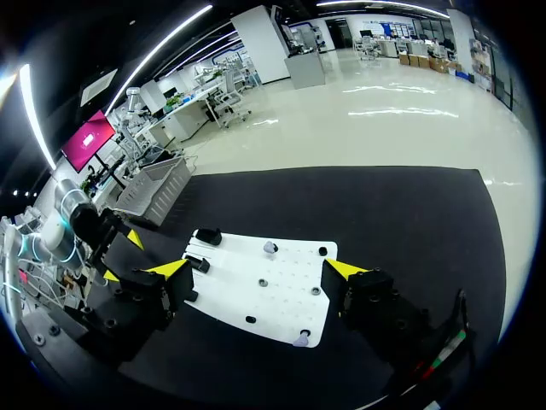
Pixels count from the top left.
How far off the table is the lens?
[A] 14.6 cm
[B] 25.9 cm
[B] 25.9 cm
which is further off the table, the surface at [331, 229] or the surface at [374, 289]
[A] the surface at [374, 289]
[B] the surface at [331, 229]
[A] the surface at [374, 289]
